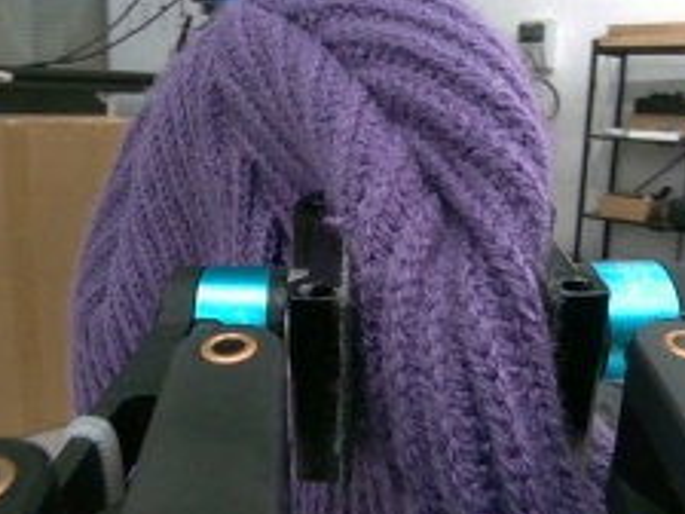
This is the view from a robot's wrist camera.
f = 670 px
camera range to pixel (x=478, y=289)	88 mm.
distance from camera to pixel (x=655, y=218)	2932 mm.
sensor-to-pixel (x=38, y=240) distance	1716 mm.
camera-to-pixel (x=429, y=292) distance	88 mm.
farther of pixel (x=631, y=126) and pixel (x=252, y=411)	Pixel (x=631, y=126).
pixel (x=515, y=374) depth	85 mm.
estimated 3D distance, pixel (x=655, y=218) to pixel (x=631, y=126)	472 mm.
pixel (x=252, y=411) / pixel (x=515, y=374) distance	37 mm.
